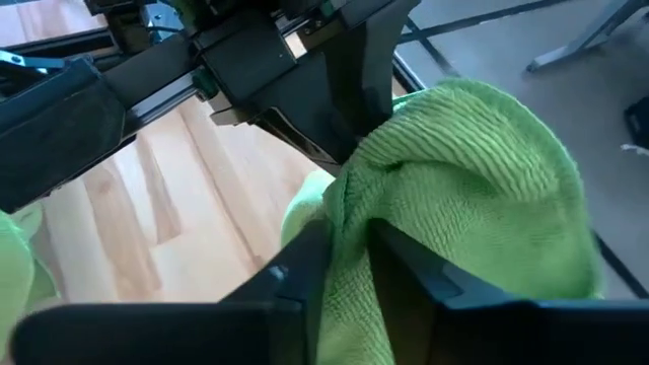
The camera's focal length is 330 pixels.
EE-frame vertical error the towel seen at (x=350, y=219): 4 mm up
